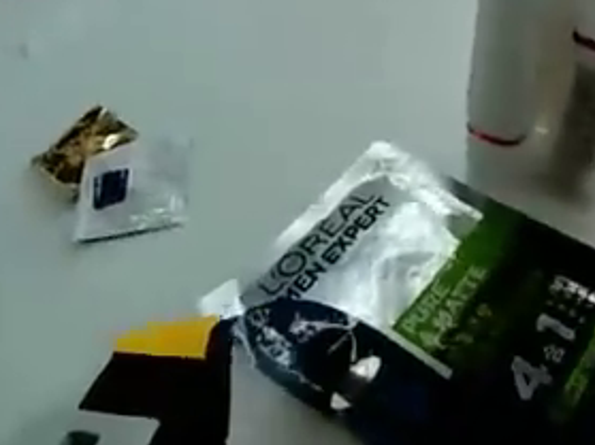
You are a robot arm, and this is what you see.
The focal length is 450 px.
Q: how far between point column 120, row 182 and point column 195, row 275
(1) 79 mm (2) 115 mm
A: (1) 79 mm
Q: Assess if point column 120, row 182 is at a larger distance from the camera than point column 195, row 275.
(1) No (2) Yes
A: (2) Yes
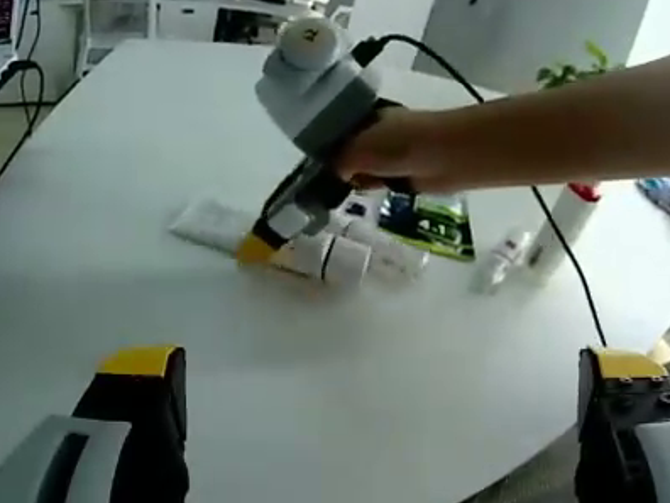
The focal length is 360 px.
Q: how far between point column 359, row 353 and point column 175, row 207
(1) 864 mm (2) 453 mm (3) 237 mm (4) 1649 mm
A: (3) 237 mm
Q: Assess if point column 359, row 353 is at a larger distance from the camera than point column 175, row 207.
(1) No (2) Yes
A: (1) No
